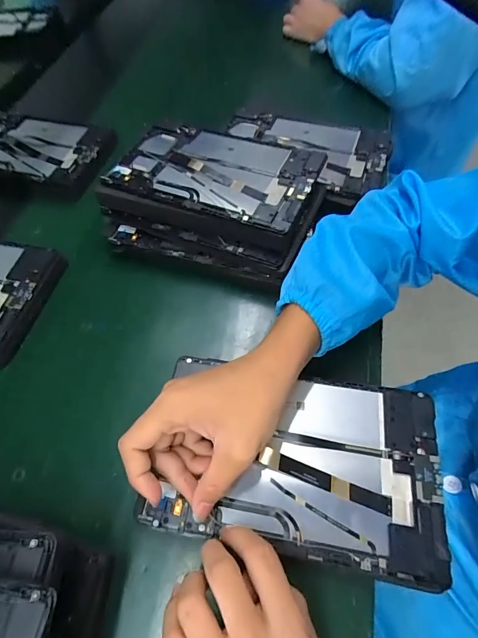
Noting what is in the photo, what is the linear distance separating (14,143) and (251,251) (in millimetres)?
450

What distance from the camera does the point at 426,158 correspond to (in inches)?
30.27

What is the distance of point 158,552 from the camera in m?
0.293

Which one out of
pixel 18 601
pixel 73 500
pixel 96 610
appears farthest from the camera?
pixel 73 500

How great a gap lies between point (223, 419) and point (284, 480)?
0.289 feet

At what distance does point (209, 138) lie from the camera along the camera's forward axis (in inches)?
18.65

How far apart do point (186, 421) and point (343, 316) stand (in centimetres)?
15.9

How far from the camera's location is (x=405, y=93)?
589mm

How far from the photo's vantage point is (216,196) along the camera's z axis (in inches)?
16.10

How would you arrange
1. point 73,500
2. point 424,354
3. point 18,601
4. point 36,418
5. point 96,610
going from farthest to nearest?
1. point 424,354
2. point 36,418
3. point 73,500
4. point 96,610
5. point 18,601

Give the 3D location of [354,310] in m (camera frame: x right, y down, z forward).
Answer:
(0.098, -0.007, 0.313)

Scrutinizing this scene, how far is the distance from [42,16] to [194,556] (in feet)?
3.542

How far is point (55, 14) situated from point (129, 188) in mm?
700

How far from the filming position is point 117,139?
566 mm

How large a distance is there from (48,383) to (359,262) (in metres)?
0.347

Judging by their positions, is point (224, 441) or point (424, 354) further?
point (424, 354)

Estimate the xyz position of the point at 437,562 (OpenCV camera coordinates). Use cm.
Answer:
(14.7, 18.2, 26.9)

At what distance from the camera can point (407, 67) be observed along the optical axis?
1.837ft

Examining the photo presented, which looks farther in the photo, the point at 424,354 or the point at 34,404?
the point at 424,354

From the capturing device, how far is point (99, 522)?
29.6cm

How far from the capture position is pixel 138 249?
0.428 metres

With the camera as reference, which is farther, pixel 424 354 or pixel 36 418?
pixel 424 354

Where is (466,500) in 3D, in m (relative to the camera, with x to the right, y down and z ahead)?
(0.246, 0.199, 0.396)
